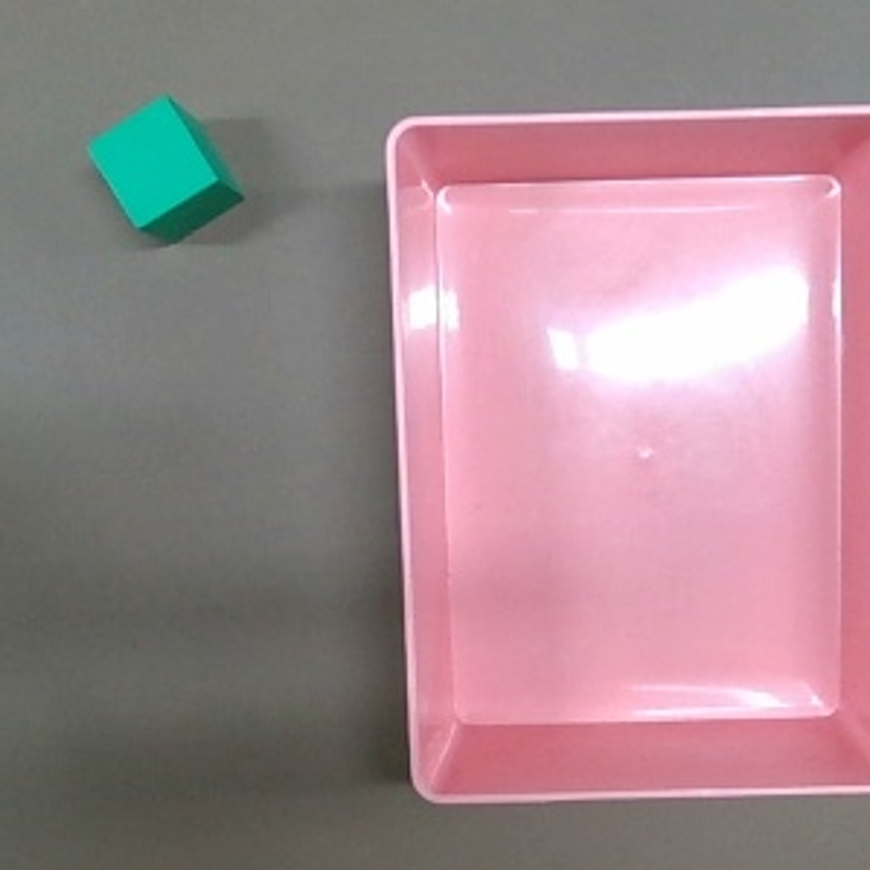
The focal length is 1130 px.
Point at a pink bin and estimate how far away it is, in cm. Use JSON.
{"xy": [656, 309], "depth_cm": 60.9}
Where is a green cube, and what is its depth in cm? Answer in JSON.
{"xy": [158, 158], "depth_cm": 55.5}
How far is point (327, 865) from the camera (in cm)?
65.3
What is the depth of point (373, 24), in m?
0.592
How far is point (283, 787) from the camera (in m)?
0.647
